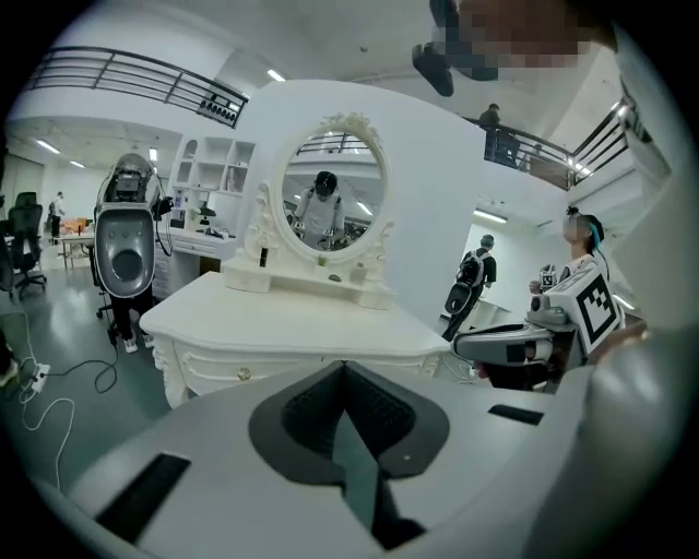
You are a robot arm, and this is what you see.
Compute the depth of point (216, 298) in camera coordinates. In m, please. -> About 0.442 metres
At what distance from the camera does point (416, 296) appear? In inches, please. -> About 37.9 inches
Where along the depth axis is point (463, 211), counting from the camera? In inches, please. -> About 33.8 inches
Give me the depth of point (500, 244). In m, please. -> About 2.623 metres
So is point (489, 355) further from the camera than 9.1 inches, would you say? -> No
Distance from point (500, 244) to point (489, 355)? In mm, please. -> About 3934 millimetres
